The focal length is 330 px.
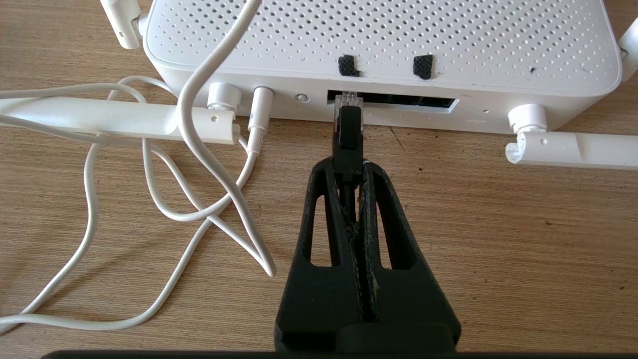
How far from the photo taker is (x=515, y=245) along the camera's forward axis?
13.7cm

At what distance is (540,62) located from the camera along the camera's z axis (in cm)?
12.3

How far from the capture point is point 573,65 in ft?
0.403

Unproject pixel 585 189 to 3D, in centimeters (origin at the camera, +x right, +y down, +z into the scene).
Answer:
(12.5, 0.2, 14.8)

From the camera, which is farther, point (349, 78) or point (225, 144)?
point (225, 144)

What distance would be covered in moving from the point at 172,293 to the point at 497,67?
15.7 centimetres

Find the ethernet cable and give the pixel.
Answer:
(347, 131)

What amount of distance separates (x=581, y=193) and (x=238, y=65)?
0.164m

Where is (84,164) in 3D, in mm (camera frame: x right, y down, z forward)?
(-111, -10, 149)

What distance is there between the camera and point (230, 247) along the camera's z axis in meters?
0.137

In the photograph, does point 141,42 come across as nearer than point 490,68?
No

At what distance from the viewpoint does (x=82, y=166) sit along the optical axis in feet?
0.490

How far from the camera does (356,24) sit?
129 millimetres

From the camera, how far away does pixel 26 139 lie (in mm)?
155

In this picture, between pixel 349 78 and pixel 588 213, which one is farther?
pixel 588 213

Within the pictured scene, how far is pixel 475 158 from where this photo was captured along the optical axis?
0.490ft

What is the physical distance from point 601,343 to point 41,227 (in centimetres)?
24.2

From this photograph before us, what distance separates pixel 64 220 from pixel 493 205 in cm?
19.2
